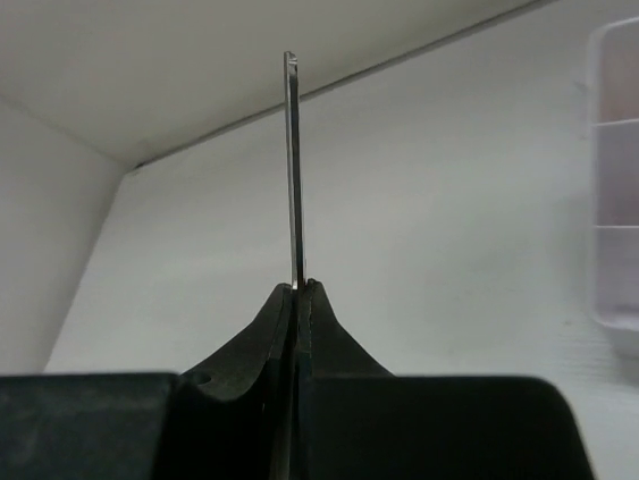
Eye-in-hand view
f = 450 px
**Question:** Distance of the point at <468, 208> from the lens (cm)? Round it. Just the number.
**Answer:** 39

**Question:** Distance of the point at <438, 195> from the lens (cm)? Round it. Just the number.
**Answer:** 42

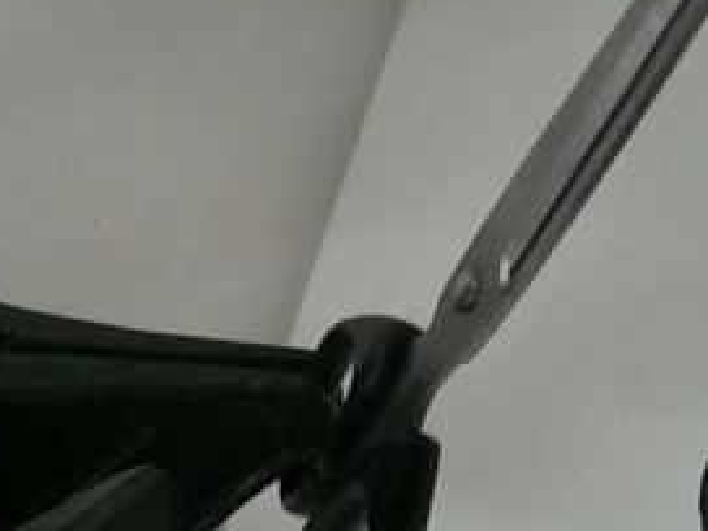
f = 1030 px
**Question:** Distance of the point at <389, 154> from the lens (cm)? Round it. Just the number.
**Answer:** 81

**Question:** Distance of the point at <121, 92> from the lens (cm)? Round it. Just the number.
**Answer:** 87

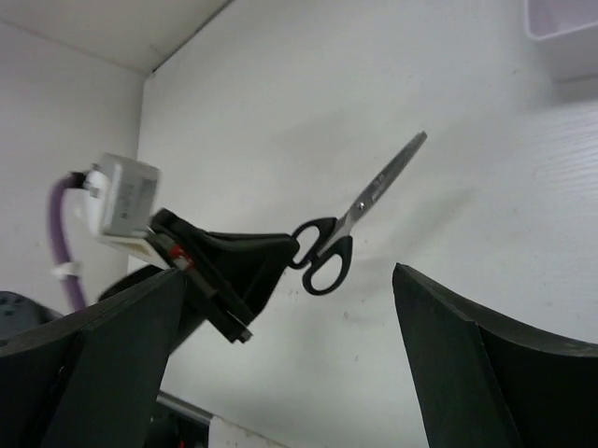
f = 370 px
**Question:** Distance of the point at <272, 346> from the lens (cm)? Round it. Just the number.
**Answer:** 48

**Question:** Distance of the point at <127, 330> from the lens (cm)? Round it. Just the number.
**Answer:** 10

